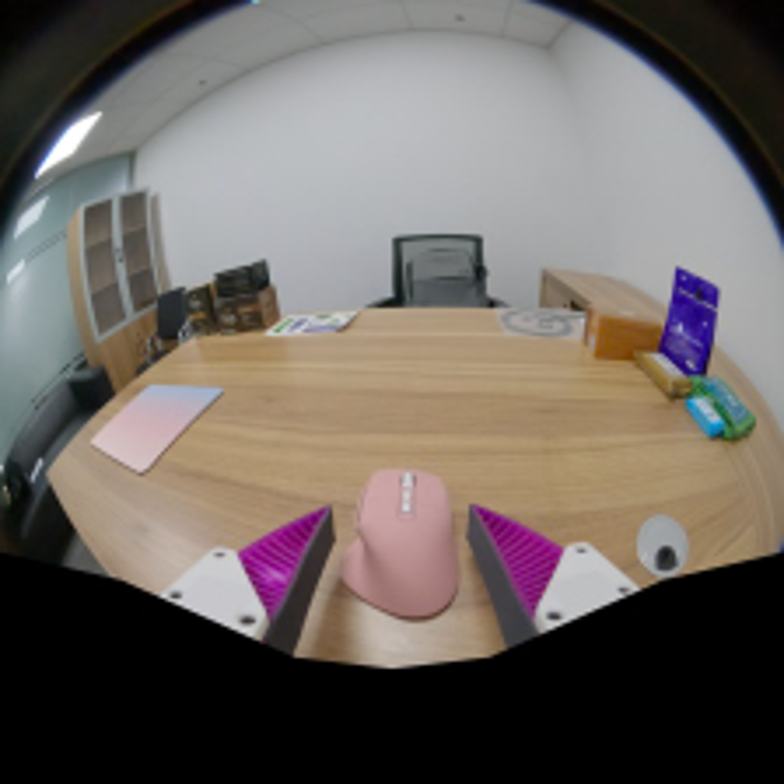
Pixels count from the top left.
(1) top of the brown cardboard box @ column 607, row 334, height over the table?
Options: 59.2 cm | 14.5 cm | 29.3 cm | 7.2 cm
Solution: 7.2 cm
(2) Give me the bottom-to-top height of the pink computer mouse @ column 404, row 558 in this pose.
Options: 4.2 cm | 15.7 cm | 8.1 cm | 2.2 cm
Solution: 4.2 cm
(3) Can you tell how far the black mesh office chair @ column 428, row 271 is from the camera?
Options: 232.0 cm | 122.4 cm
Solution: 122.4 cm
